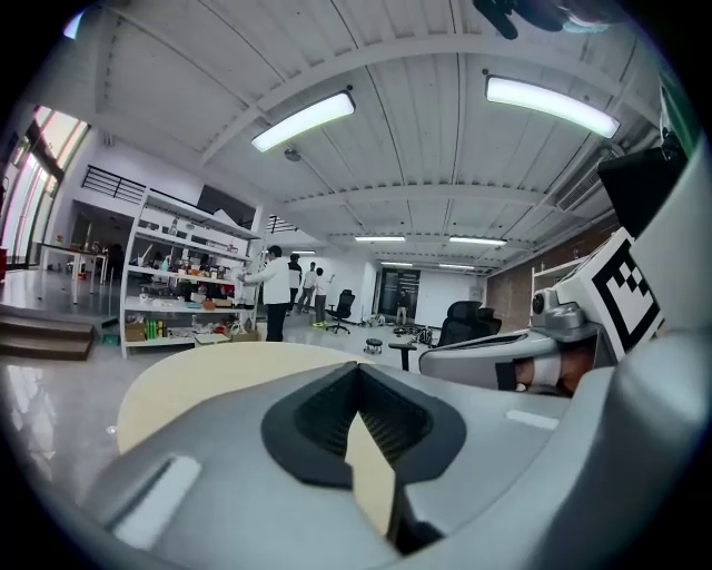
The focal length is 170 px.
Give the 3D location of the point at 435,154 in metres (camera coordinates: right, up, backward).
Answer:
(1.000, 1.560, -1.633)

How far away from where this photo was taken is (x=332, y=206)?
3.397 m

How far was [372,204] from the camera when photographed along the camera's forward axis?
10.271 ft

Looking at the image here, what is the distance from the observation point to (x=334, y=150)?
185.9 centimetres

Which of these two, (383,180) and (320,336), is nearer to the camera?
(383,180)

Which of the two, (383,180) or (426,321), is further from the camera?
(426,321)

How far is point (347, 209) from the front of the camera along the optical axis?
3.476 metres

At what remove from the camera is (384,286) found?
19.545 feet

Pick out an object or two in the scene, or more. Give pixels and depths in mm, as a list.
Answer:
- tabletop (211, 379): 438 mm

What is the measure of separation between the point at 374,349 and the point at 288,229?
16.074 ft

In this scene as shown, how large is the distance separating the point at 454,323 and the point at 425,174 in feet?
6.748

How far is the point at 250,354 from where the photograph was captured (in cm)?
71.3

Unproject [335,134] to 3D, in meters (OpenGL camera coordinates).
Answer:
(-0.211, 1.727, -1.578)

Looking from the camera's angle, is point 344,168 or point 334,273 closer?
point 344,168

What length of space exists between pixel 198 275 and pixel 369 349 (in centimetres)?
327.7

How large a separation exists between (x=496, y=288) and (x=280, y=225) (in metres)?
8.187

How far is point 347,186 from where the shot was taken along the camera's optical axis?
2646mm

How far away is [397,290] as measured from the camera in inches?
228.94
